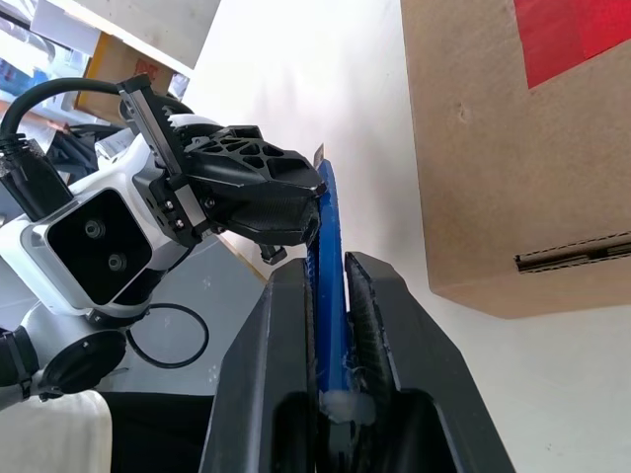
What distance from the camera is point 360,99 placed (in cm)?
27.2

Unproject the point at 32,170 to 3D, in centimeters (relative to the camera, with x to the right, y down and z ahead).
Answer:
(-10.7, -2.5, 14.3)

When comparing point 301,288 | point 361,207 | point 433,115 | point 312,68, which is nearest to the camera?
point 301,288

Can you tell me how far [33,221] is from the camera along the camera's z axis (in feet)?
0.474

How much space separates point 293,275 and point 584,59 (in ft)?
0.326

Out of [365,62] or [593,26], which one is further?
[365,62]

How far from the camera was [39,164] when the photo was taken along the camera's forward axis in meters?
0.146

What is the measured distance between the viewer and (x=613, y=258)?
89mm

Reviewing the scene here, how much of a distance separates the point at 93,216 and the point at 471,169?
0.475 feet

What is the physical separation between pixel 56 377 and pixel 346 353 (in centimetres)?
31.5

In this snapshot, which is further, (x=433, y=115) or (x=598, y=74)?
(x=433, y=115)

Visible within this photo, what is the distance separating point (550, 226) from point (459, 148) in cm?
4.2

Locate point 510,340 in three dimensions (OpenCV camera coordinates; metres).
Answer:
(0.079, 0.042, 0.159)

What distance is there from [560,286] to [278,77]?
32.8cm

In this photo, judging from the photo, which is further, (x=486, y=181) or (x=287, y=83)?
(x=287, y=83)

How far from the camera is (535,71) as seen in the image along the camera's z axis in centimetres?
11.6

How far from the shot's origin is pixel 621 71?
99mm

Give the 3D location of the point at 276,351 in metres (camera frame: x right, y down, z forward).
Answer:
(-0.006, 0.018, 0.061)

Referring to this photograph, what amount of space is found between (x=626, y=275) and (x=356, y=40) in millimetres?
254

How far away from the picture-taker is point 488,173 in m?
0.121

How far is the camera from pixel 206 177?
15.4 cm

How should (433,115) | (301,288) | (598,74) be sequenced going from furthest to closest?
1. (433,115)
2. (598,74)
3. (301,288)

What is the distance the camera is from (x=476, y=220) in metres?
0.119
